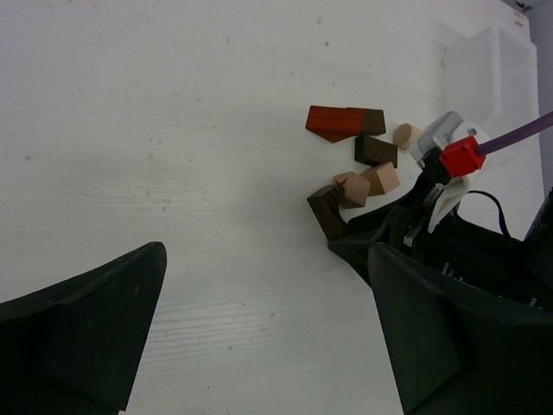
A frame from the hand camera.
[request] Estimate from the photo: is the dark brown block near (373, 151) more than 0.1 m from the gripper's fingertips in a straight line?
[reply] Yes.
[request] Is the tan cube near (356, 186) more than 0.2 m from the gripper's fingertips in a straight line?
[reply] Yes.
